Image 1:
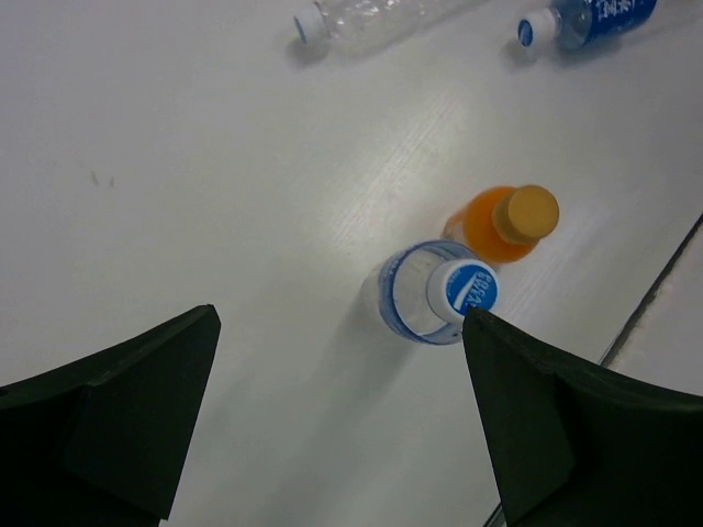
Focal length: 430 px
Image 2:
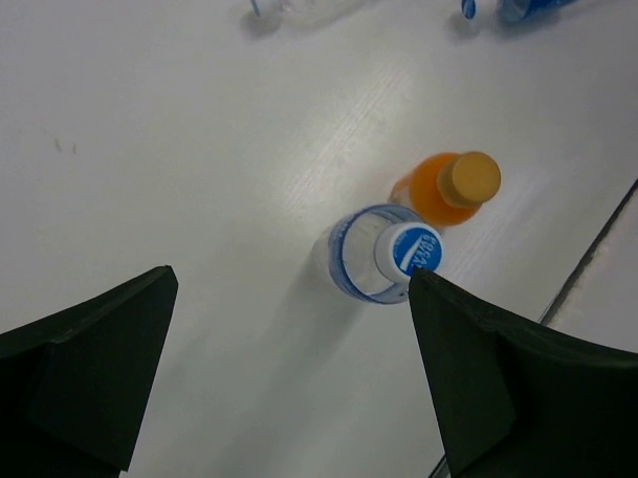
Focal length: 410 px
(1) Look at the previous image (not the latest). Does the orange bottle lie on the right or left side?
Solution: right
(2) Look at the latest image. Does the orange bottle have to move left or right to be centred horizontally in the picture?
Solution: left
